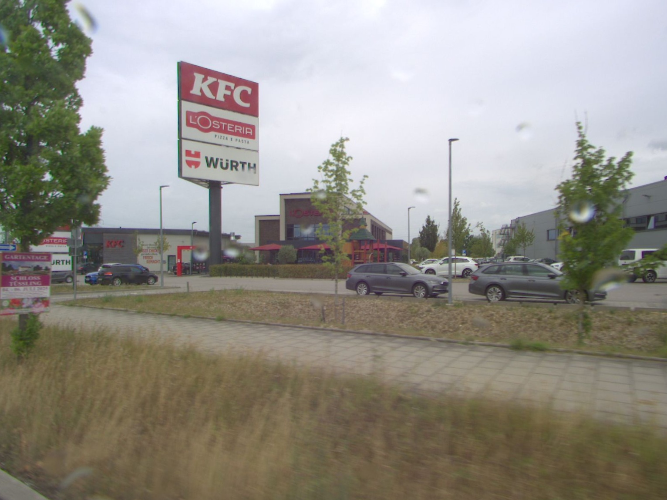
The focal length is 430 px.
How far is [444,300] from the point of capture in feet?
53.0

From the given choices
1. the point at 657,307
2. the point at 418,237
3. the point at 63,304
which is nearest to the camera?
the point at 657,307

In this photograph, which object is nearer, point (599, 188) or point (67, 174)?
point (67, 174)

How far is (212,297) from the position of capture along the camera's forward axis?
18045 mm

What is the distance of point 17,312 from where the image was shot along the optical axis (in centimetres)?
627

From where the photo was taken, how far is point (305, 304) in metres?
17.7

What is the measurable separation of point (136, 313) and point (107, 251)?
58.8 metres

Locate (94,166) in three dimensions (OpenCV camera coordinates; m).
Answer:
(-3.61, -1.21, 6.65)

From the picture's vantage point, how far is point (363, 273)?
18.9 m

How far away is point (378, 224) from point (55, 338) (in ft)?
175

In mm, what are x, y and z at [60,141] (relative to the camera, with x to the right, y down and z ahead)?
(-3801, -1457, 6154)

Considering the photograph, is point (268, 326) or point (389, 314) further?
point (389, 314)

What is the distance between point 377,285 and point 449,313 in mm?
4131

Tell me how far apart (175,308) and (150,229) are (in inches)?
2121

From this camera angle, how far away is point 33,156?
646 centimetres

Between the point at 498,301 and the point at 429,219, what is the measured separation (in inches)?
1341

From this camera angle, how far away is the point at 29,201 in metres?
6.37

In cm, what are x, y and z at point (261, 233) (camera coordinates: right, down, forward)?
(-921, -196, 5571)

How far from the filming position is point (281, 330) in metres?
8.81

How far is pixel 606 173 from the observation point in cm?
902

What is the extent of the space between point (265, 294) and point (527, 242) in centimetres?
3595

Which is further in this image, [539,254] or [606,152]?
[539,254]

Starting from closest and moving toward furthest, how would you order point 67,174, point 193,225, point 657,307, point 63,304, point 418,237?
point 67,174 < point 657,307 < point 63,304 < point 418,237 < point 193,225
